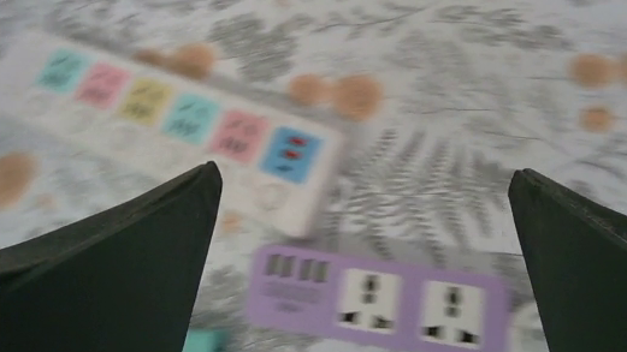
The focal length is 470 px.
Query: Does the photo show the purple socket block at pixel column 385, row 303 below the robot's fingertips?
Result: Yes.
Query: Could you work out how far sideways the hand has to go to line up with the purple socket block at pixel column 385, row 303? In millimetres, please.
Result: About 11 mm right, I think.
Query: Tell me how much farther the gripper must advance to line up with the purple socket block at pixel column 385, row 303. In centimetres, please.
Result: It's 1.5 cm.
